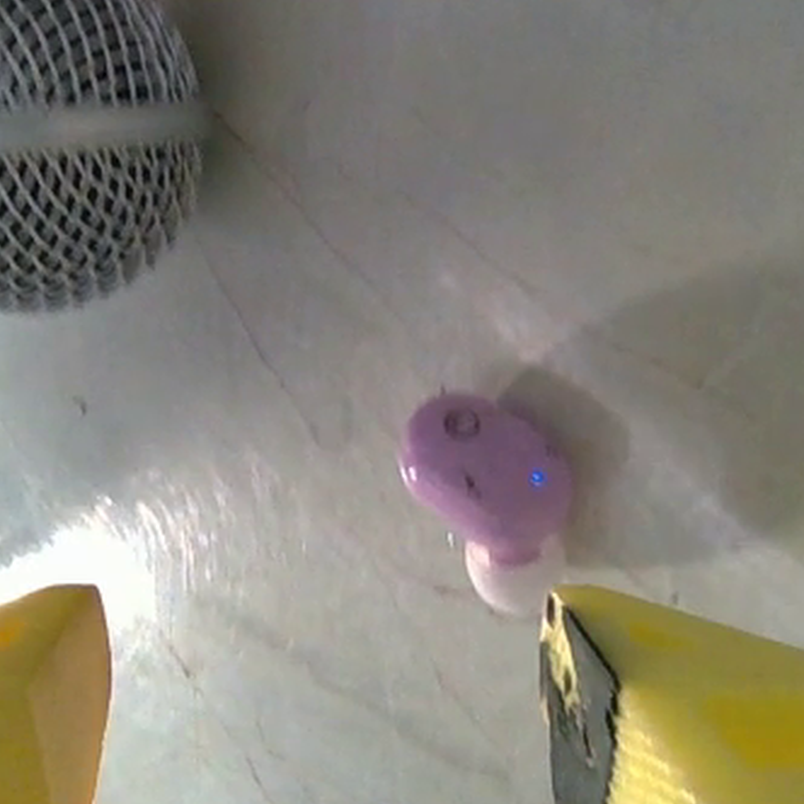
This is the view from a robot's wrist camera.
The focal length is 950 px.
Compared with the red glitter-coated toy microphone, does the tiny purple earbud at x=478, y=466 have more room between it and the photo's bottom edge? no
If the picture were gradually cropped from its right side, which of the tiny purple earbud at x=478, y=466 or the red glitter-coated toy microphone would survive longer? the red glitter-coated toy microphone
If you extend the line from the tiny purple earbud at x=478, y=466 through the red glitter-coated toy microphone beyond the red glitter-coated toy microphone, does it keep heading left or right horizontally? left
